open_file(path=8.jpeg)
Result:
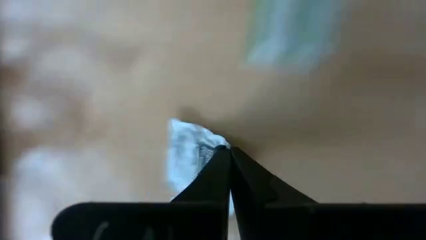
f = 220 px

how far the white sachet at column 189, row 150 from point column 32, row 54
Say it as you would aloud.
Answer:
twenty-six centimetres
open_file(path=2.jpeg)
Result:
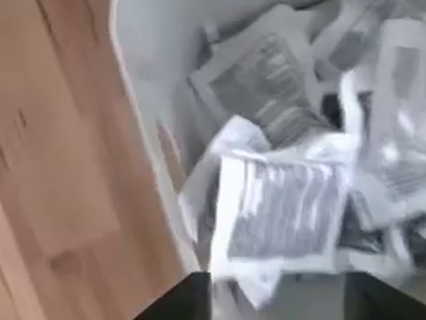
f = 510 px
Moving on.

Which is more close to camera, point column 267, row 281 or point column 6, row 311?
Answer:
point column 267, row 281
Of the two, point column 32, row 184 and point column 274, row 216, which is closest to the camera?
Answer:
point column 274, row 216
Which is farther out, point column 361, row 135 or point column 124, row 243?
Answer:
point column 124, row 243
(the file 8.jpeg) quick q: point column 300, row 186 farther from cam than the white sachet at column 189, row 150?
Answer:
nope
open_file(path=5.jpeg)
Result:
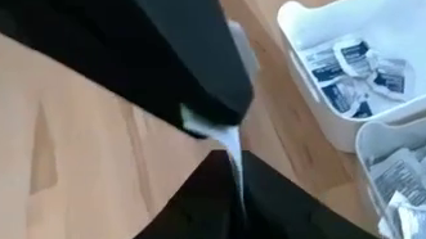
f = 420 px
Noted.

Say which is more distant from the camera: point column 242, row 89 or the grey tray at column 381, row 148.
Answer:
the grey tray at column 381, row 148
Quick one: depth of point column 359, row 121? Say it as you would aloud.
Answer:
thirty-one centimetres
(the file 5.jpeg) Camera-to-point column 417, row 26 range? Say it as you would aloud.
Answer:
forty-four centimetres
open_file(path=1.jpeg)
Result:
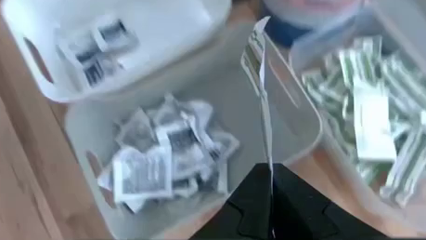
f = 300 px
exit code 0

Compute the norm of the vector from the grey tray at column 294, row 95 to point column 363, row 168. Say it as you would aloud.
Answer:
ten centimetres
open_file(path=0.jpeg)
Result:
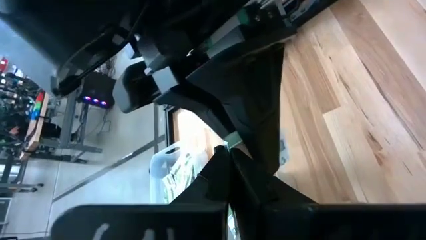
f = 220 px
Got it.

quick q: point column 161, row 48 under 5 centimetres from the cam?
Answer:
nope
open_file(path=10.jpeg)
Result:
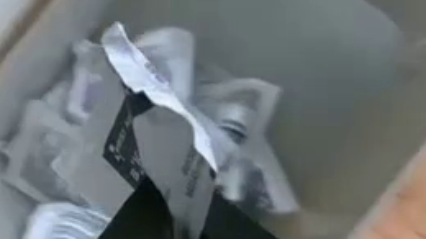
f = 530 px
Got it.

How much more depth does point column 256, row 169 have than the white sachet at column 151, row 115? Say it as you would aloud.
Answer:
thirteen centimetres
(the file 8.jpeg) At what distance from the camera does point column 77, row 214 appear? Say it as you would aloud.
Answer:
three centimetres
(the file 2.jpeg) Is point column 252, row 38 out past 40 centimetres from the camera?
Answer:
nope
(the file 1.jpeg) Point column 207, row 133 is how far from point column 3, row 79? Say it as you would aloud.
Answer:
twenty-six centimetres
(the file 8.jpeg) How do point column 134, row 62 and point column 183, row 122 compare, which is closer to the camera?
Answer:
point column 183, row 122
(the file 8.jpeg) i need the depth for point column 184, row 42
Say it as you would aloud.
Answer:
thirteen centimetres
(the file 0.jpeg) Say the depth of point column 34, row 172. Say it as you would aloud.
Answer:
four hundred twenty-eight centimetres
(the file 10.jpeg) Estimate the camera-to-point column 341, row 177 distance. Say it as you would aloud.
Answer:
twenty-four centimetres
